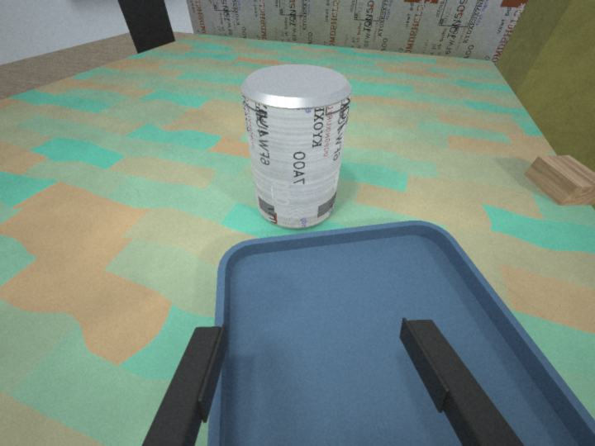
Of the block at <563, 179> and the tray at <349, 350>, the camera is farther from the block.
The real-world distance between the can at <296, 140> and the block at <563, 179> is approximately 0.269 metres.
The distance from the camera to the can at <296, 140> is 0.161 metres.
From where the picture was taken, the spot at pixel <514, 140> is about 0.339 metres away.
Measured in 3D, the distance from the spot at pixel <492, 49> to the tray at <349, 350> is 0.772 metres.
